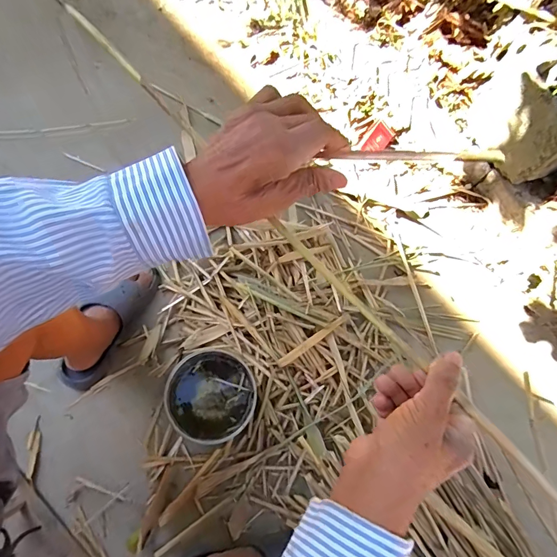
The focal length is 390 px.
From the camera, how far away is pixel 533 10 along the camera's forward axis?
854 mm

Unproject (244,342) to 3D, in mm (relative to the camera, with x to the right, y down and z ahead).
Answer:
(-68, 125, 775)

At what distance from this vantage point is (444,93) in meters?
0.944

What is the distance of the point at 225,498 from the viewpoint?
718 millimetres

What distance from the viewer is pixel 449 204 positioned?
958 millimetres

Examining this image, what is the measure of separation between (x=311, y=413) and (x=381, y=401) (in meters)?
0.446

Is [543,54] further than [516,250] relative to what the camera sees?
No

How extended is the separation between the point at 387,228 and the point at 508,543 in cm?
64.1

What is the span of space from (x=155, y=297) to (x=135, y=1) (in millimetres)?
869

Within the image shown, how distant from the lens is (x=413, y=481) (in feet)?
0.882

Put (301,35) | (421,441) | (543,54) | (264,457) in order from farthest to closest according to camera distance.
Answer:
(301,35)
(543,54)
(264,457)
(421,441)

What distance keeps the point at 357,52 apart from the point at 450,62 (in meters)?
0.227

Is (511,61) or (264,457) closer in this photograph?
(264,457)

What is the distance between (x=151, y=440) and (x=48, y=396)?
21.4 cm

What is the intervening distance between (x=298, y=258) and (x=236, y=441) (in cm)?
38.7

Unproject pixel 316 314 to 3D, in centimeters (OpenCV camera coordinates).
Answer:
(7.5, 7.1, 77.3)

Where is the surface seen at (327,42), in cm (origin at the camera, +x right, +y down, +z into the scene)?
(12.8, -61.7, 103.1)

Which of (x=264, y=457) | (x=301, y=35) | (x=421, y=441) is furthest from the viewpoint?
(x=301, y=35)

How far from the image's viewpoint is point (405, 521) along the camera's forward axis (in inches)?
10.47

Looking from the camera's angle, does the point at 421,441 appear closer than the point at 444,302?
Yes

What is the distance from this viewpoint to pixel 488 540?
63.2 cm

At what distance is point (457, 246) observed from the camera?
0.933m

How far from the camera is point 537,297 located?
2.958 feet
